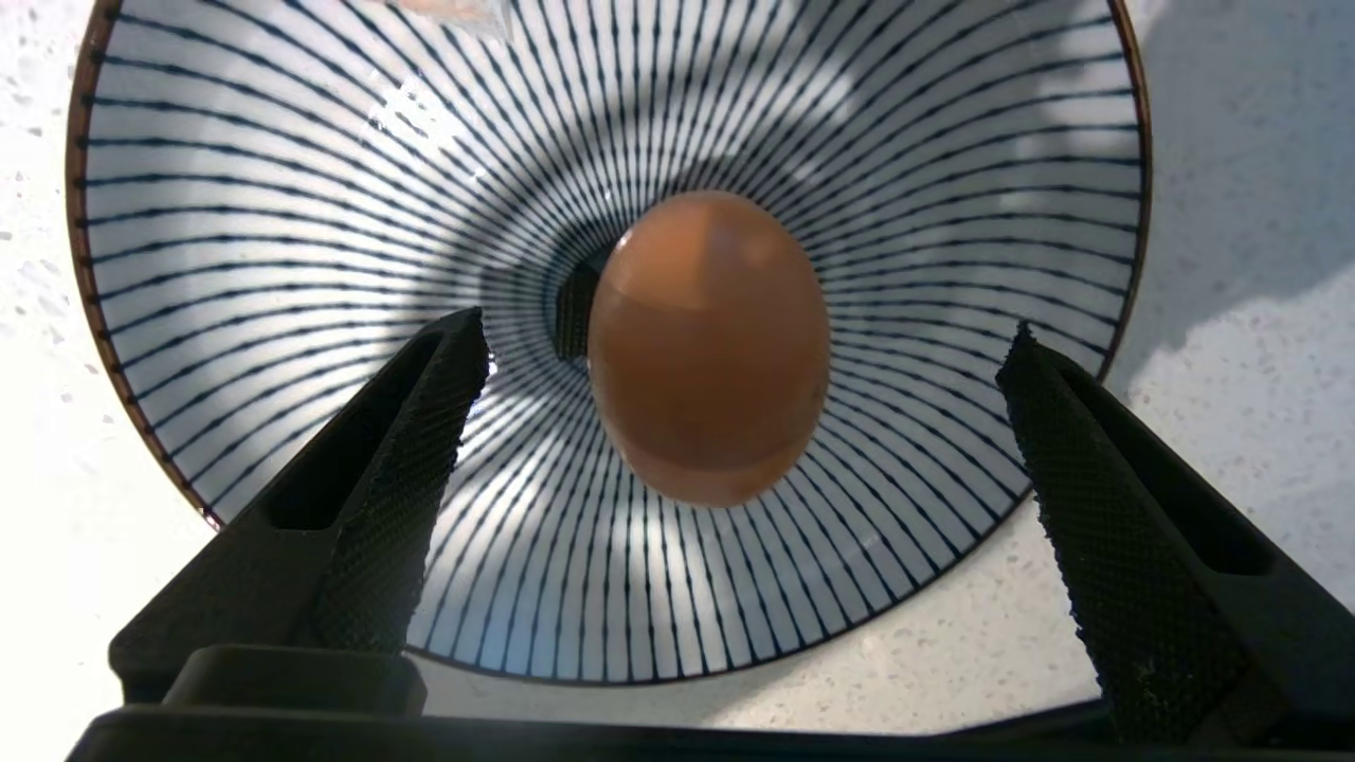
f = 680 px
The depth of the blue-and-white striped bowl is twelve centimetres.
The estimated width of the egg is four centimetres.
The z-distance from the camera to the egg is eleven centimetres.
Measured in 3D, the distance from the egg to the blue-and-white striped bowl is eight centimetres.
